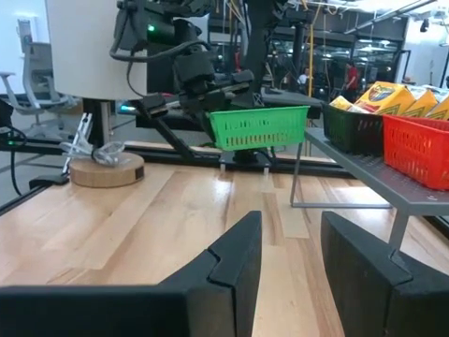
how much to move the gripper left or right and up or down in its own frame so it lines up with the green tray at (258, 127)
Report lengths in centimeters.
Move the gripper 2.6 cm to the left and 4.8 cm down.
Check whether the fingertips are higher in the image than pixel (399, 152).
No.
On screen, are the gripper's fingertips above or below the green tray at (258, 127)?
The gripper's fingertips appear below the green tray at (258, 127) in the photo.
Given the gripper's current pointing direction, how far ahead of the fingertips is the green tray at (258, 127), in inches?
Roughly 14.8 in ahead of the tips.
